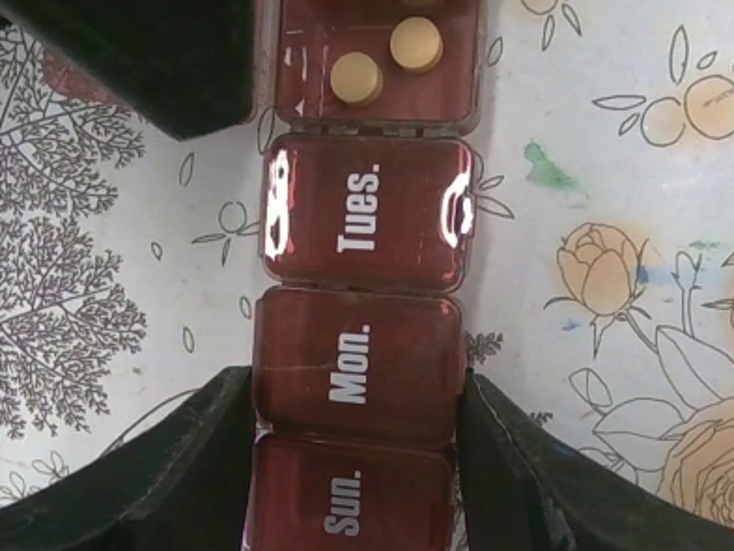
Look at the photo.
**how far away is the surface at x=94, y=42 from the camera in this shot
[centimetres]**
approx. 7.9 cm

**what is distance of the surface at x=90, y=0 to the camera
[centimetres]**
approx. 7.7 cm

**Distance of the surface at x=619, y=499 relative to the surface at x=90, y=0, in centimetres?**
approx. 7.9 cm

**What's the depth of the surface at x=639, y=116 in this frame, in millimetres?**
approx. 149 mm

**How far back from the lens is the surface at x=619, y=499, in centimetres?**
approx. 8.3 cm

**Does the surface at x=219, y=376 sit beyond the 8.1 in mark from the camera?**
no

